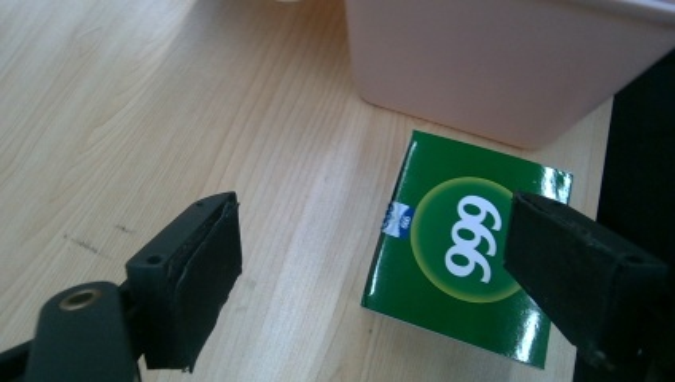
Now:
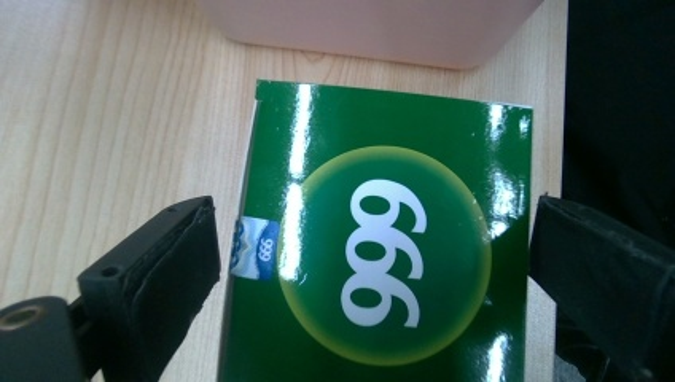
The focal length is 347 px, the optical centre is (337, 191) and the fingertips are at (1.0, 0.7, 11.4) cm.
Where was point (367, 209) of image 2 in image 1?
[466, 211]
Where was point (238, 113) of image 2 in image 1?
[361, 148]
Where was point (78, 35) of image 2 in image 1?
[263, 81]
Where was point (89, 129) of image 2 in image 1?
[258, 141]
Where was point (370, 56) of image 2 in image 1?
[460, 128]
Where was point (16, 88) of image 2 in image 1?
[217, 107]
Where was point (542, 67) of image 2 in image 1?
[585, 157]
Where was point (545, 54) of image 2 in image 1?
[589, 149]
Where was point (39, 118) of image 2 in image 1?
[227, 128]
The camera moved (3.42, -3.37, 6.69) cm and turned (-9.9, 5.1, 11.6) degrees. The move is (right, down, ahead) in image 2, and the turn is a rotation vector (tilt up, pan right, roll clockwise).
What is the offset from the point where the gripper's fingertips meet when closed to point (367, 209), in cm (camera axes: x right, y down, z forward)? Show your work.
Match in image 1: (466, 211)
Lens distortion: small
With the camera's turn undone = (466, 211) rotated by (9.9, -5.1, -11.6) degrees = (429, 129)
Parallax in y = 129 - 209 = -80 px
Pixels from centre = 129 - 191 = -62 px
Depth = (focal length · move down - pixels from centre · move ahead) / parallax = (347 · (-3.37) - (-62) · 6.69) / (-80) = (-1169.39 - (-414.78)) / (-80) = -754.61 / (-80) = 9.4 cm
Right of the camera = (x - centre x) · depth / focal length = (367 - 337) · 9.4 / 347 = 0.8 cm
Down from the camera = (y - centre y) · depth / focal length = (209 - 191) · 9.4 / 347 = 0.5 cm
Offset = (right, down, depth) - fingertips = (0.8, 0.5, 9.4) - (1.0, 0.7, 11.4) = (-0.2, -0.2, -2.0) cm
Between the fingers? yes
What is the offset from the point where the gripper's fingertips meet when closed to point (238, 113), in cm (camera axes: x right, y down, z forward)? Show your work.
Match in image 1: (361, 148)
Lens distortion: small
With the camera's turn undone = (361, 148) rotated by (9.9, -5.1, -11.6) degrees = (315, 85)
Parallax in x = 315 - 238 = 77 px
Pixels from centre = 315 - 337 = -22 px
Depth = (focal length · move right - pixels from centre · move ahead) / parallax = (347 · 3.42 - (-22) · 6.69) / 77 = (1186.74 - (-147.18)) / 77 = 1333.92 / 77 = 17.3 cm
Right of the camera = (x - centre x) · depth / focal length = (238 - 337) · 17.3 / 347 = -4.9 cm
Down from the camera = (y - centre y) · depth / focal length = (113 - 191) · 17.3 / 347 = -3.9 cm
Offset = (right, down, depth) - fingertips = (-4.9, -3.9, 17.3) - (1.0, 0.7, 11.4) = (-5.9, -4.6, 5.9) cm
Between the fingers? no
